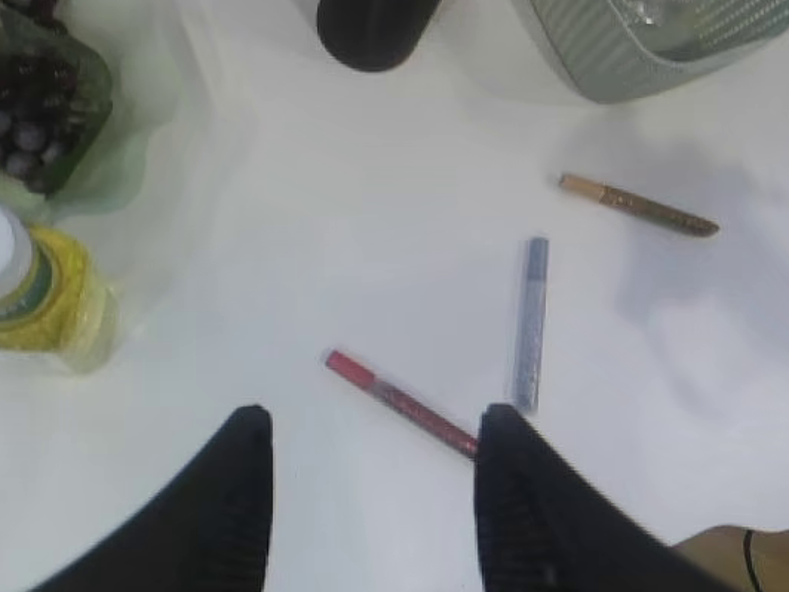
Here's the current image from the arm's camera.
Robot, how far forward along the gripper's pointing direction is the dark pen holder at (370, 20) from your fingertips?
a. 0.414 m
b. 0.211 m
a.
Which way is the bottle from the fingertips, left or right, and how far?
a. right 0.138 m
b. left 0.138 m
b.
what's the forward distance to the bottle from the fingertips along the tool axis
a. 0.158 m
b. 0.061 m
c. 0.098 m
a.
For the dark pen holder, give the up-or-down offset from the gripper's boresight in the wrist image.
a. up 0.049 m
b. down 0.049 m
a.
